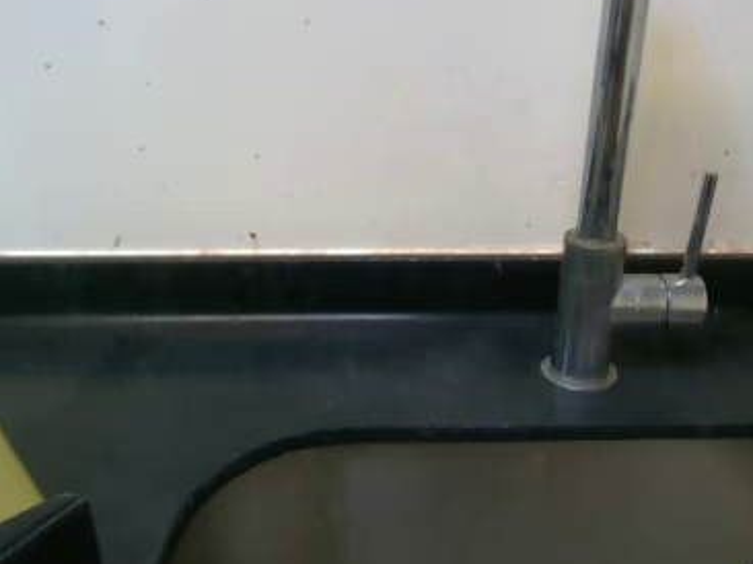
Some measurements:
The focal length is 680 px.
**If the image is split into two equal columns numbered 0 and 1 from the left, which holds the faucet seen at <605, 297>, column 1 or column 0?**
column 1

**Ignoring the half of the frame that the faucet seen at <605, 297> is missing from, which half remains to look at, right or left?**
right

